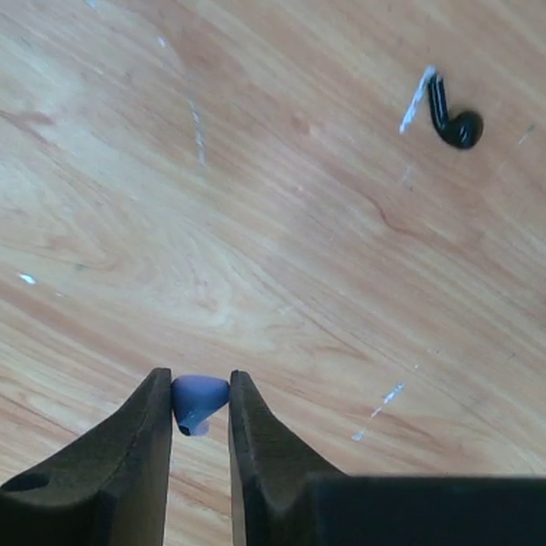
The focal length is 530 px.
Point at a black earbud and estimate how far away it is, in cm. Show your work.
Pixel: (461, 130)
Edges: (429, 95), (476, 142)
Apparent size = sqrt((476 - 429)^2 + (142 - 95)^2) = 66 px
Physical size ≈ 2.7 cm
Depth = focal length * physical size / apparent size = 530 * 2.7 / 66 = 21.7 cm
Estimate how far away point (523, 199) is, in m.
0.234
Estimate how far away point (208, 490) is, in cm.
30.7
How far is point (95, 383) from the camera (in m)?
0.275
